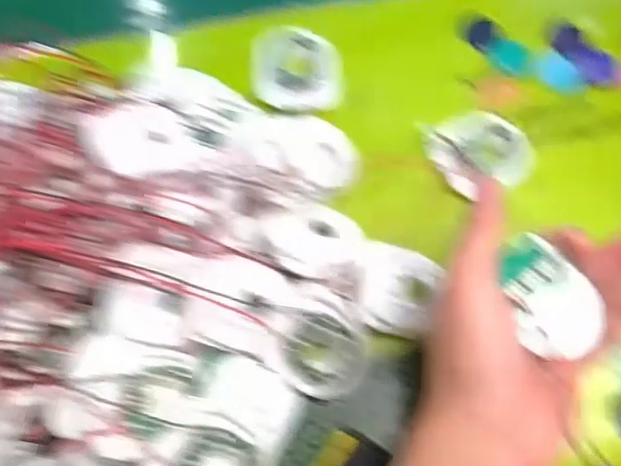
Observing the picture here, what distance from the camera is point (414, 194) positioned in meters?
0.371

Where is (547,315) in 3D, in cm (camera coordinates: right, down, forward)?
(11.2, 3.9, 29.5)

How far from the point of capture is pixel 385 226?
36.1 centimetres

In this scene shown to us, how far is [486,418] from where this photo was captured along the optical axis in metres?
0.276

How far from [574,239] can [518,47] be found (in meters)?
0.179

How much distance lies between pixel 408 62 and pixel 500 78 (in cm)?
6.3

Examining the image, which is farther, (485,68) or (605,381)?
(485,68)

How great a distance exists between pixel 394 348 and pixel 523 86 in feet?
0.660

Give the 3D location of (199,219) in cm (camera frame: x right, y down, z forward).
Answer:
(-5.5, -0.7, 32.2)

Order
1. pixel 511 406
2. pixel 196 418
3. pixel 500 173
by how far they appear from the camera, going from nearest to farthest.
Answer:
pixel 511 406 < pixel 196 418 < pixel 500 173

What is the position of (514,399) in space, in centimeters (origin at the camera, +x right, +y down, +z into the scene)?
(9.2, 7.4, 28.0)

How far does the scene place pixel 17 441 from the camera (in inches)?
11.29

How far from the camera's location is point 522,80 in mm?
419

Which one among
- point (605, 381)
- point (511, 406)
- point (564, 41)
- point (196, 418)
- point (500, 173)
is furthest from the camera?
point (564, 41)

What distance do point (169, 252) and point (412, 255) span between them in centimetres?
13.2

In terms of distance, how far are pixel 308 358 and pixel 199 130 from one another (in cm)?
13.9

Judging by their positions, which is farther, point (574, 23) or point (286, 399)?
point (574, 23)

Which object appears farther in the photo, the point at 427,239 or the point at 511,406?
the point at 427,239

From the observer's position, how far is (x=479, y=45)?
0.429 m

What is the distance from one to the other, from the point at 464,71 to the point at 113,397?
29.2cm

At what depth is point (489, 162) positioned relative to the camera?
0.386 metres

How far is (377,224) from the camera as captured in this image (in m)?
0.361

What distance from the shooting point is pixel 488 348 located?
0.284 meters
